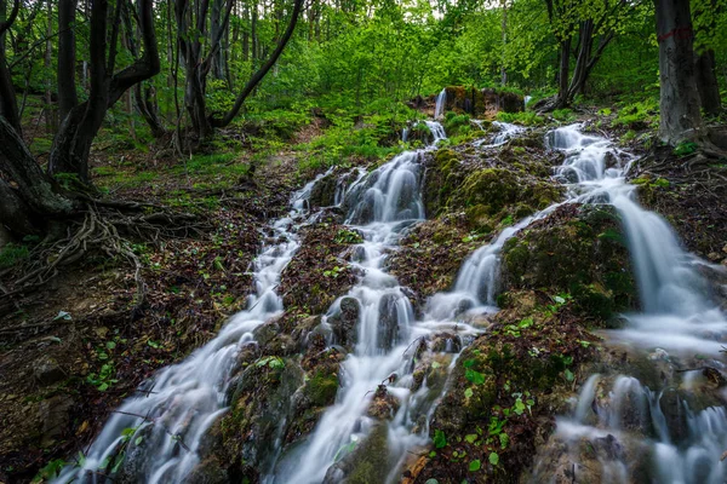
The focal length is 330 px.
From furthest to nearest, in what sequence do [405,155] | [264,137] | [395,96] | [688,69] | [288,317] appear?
[264,137]
[395,96]
[405,155]
[688,69]
[288,317]

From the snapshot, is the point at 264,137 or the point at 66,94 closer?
the point at 66,94

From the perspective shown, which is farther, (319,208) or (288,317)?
(319,208)

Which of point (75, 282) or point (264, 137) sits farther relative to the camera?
point (264, 137)

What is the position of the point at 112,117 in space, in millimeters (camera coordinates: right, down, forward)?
(-8398, -4148, 10984)

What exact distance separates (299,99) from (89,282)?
451 inches

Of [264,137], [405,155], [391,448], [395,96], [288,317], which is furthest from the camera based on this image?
[264,137]

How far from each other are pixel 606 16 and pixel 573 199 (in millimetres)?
8767

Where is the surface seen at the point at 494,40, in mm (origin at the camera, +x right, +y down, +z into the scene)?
(8689, -13333, 21734)

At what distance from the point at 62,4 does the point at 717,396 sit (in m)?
9.37

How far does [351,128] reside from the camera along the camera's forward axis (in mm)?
11508

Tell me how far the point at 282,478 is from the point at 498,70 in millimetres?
26934

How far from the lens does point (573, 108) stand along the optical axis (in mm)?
12789

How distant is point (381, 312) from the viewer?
4227 millimetres

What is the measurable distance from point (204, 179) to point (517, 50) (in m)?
12.2

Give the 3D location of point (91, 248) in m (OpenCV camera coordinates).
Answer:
(-4.09, 0.10, 4.95)

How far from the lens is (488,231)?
522 centimetres

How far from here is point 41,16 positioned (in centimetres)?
768

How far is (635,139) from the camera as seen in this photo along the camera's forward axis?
7301mm

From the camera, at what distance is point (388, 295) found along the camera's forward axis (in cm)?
438

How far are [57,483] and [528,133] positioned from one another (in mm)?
10715

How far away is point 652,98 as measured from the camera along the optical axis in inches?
383

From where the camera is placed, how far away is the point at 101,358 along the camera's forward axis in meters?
3.82
